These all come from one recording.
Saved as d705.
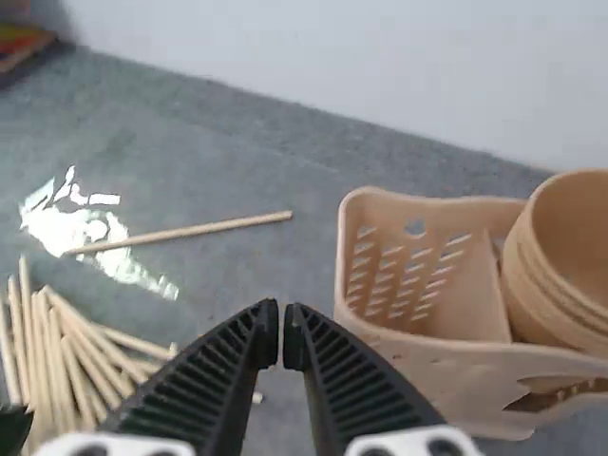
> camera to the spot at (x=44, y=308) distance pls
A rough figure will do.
0.34 metres.
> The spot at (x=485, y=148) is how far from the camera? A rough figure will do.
0.43 metres.
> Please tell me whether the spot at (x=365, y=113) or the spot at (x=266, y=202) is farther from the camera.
The spot at (x=365, y=113).
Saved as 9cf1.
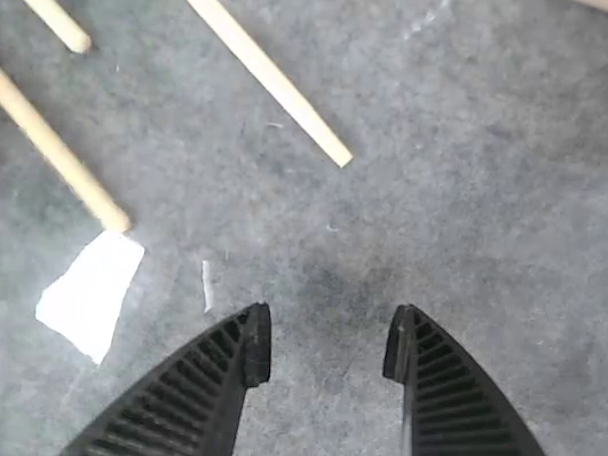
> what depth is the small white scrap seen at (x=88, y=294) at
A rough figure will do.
0.15 metres.
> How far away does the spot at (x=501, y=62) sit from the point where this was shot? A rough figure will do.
0.13 metres.
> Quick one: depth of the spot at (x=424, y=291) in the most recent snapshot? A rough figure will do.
0.14 metres.
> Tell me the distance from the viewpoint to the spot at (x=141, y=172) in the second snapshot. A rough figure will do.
0.14 metres.
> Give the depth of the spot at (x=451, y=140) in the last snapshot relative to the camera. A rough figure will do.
0.14 metres.
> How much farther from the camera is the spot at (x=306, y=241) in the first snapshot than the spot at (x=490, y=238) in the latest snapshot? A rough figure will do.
0.23 metres.
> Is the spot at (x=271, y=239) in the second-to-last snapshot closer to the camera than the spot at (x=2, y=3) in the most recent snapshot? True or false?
False.
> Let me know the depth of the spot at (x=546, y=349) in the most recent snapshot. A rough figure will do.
0.14 metres.
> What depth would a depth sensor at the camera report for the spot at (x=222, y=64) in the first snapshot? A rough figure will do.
0.48 metres.
